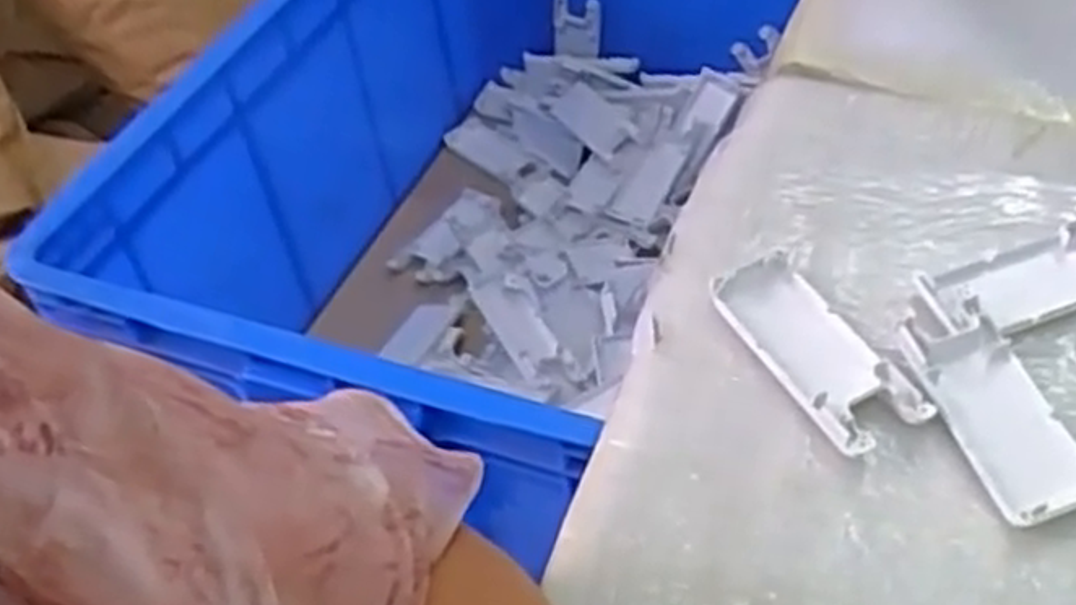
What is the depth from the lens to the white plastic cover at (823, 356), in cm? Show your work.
Edge pixels: (717, 279), (870, 450)
Actual size across the line of sight ≈ 9.5 cm
Size in the image = √((870 − 717)² + (450 − 279)²) = 229 px
Focal length ≈ 1150 px
Distance = focal length × actual size ÷ size in the image = 1150 × 9.5 ÷ 229 = 47.7 cm
